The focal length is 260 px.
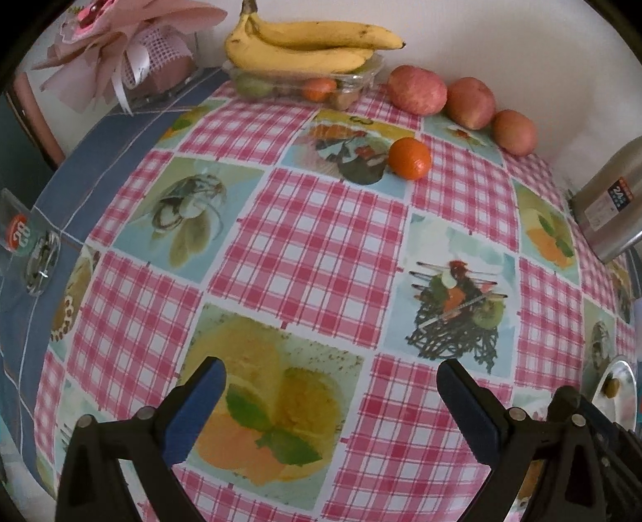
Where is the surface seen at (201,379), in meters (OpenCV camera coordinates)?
(-0.045, 0.042, 0.079)

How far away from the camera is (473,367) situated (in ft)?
0.492

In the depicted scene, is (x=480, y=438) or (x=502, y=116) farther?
(x=502, y=116)

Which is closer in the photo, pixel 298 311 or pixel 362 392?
pixel 362 392

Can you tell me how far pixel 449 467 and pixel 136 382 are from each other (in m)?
0.234

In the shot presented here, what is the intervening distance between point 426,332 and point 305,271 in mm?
95

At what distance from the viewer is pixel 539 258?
7.65 inches

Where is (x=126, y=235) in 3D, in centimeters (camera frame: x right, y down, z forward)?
(-18.0, -2.8, 18.5)

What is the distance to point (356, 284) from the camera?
0.175 meters

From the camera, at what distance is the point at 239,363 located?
0.147m

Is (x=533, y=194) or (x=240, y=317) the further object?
(x=533, y=194)

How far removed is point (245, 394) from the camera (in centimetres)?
13.9

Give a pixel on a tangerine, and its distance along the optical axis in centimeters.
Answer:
[409, 158], 19.5 centimeters

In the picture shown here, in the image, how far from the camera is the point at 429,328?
0.535ft

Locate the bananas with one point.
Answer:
[308,44]

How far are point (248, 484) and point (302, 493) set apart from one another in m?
0.036

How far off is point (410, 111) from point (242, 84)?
21.3 centimetres

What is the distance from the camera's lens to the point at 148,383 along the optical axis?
0.134 metres

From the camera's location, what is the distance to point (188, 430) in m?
0.064
